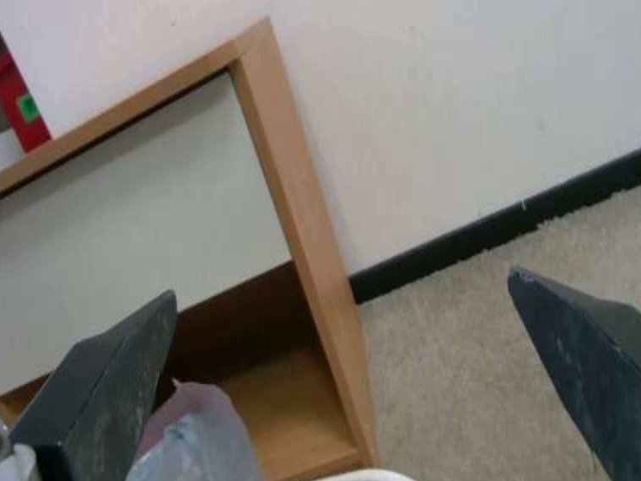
Input: What is the distance between the camera and the point at (465, 193)?
(A) 83.7 inches
(B) 141.0 inches
(C) 49.7 inches
(D) 29.5 inches
Output: D
Input: Distance of the point at (284, 40) from the lens?
(A) 25.8 inches
(B) 42.3 inches
Output: A
Input: Tell me if the point at (591, 283) is farther away than the point at (188, 323).
(A) No
(B) Yes
Output: A
Input: Judging from the image, how far is the point at (459, 419) from the point at (188, 323)?
(A) 43.3 inches
(B) 19.7 inches
(C) 95.0 inches
Output: B
Input: Please compute the straight-line distance between the point at (535, 50) and the point at (465, 193).
(A) 13.4 inches
(B) 36.9 inches
(C) 22.2 inches
(D) 8.0 inches
Output: D
Input: From where this photo was taken, how far away is the point at (535, 50)?
(A) 12.9 inches
(B) 54.2 inches
(C) 26.5 inches
(D) 111.0 inches
Output: C
Input: Which has the larger depth value, the point at (476, 300) or the point at (459, 419)?
(A) the point at (459, 419)
(B) the point at (476, 300)
Output: B
Input: What's the distance between the point at (476, 300) and the point at (284, 40)?
(A) 18.0 inches
(B) 8.2 inches
Output: A
